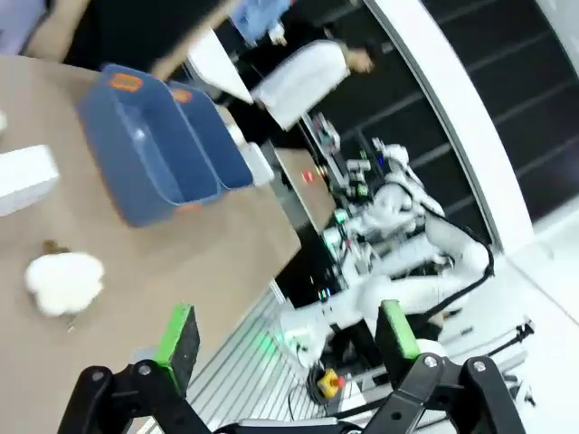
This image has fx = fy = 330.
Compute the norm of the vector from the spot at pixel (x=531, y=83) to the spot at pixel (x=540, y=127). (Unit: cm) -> approx. 56.1 centimetres
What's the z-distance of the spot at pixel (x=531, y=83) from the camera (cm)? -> approx. 303.8 centimetres
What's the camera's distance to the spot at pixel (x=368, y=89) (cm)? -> approx. 397.9 centimetres
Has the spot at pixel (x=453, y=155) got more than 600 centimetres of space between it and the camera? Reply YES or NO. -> NO
